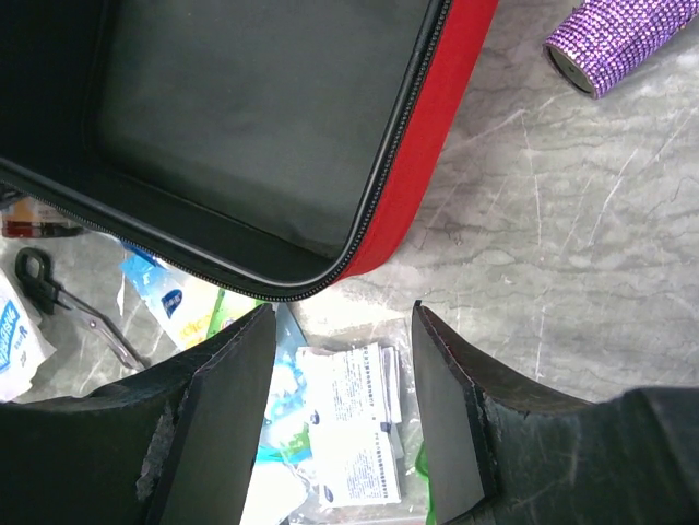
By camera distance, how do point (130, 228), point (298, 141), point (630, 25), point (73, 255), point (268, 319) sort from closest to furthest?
point (268, 319), point (630, 25), point (130, 228), point (298, 141), point (73, 255)

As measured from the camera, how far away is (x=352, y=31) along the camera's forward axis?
0.774ft

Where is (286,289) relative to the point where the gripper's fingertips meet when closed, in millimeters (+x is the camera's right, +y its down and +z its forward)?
(-24, -7, 25)

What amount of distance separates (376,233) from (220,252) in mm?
73

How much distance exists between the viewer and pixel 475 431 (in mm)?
65

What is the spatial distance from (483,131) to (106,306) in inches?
11.50

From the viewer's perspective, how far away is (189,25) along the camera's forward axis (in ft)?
0.881

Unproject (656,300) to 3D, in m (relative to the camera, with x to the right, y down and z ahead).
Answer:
(0.144, 0.019, 0.205)

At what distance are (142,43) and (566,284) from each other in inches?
11.82

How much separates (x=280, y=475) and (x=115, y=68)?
29.3 centimetres

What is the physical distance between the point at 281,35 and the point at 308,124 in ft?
0.180

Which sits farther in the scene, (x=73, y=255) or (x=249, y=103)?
(x=73, y=255)

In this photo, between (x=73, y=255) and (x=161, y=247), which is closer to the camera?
(x=161, y=247)

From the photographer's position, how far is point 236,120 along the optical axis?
263 mm

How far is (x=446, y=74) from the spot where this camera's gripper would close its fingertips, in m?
0.105

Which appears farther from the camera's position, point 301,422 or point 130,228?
point 301,422

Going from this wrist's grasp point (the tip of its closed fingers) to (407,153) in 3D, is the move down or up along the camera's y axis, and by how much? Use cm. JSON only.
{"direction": "up", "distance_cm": 6.0}

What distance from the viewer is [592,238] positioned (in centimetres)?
21.2

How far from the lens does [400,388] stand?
0.250 metres

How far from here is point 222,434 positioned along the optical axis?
3.60 inches

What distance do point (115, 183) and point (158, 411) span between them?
0.242 metres

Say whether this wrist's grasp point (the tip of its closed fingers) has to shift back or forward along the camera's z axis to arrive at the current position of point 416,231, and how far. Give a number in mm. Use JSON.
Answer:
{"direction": "forward", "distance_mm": 90}

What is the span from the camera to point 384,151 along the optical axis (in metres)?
0.154

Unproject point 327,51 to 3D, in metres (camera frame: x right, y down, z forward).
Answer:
(-0.018, -0.117, 0.241)

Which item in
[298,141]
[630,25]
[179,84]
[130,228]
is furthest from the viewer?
[179,84]

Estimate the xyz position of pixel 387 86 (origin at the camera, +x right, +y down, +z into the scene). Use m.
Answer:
(0.016, -0.094, 0.232)

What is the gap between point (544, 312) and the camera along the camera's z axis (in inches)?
8.74
